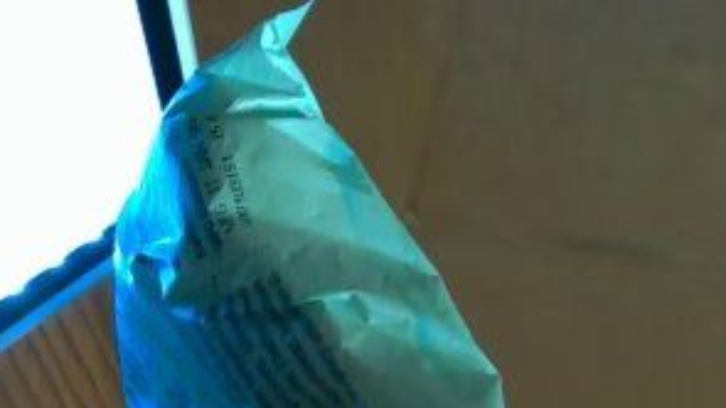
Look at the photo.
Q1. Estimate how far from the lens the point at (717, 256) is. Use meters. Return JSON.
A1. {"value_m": 0.245}

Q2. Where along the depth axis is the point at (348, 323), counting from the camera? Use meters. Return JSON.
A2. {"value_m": 0.083}

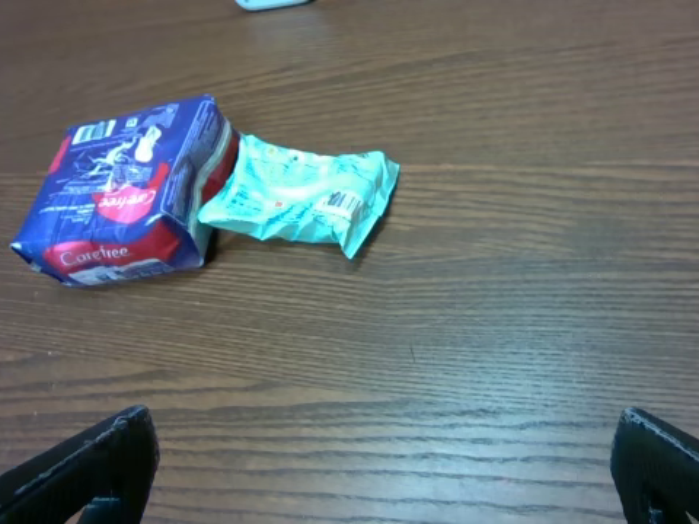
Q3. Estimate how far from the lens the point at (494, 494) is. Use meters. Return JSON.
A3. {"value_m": 0.220}

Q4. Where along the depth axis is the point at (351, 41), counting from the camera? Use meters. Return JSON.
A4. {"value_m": 0.429}

